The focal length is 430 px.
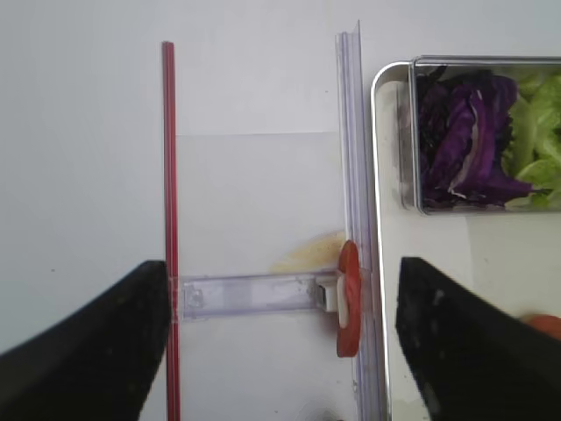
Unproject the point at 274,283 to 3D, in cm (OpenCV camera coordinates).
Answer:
(-0.6, 8.5, 39.0)

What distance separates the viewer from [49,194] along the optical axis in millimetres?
378

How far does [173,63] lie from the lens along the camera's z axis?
1.291 ft

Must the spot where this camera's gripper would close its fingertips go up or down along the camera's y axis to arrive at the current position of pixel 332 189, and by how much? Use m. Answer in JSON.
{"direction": "up", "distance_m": 0.029}

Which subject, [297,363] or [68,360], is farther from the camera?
[297,363]

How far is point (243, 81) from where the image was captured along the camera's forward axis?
0.398 m

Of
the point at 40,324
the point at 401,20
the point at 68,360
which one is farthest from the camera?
the point at 401,20

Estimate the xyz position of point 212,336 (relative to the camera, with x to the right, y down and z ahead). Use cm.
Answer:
(-6.1, 13.0, 38.3)

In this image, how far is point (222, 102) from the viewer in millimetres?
395

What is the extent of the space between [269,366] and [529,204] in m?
0.276

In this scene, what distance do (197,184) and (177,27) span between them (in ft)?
0.477

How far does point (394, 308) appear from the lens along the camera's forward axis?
39.7 cm

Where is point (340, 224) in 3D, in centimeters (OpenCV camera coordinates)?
(5.5, 3.2, 39.8)

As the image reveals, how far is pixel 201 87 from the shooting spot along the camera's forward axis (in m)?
0.395

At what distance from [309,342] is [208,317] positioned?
0.095m

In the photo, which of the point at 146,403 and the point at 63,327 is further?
the point at 146,403

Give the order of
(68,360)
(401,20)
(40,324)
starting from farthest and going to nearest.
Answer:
(401,20), (40,324), (68,360)

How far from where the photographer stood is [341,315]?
34.3 cm

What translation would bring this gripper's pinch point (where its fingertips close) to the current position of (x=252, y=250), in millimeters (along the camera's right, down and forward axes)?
(-28, 26, 269)

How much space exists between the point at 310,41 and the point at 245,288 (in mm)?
237

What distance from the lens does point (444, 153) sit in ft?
1.238

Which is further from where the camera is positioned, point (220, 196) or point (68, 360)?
point (220, 196)

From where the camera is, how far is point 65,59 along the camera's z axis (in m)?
0.386

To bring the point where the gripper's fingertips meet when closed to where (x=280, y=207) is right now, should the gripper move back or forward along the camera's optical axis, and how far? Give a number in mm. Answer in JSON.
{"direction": "forward", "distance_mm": 273}

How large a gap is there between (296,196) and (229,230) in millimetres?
69

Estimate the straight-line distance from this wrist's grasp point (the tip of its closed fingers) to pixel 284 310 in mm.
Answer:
280

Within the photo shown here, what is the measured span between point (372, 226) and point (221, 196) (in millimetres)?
141
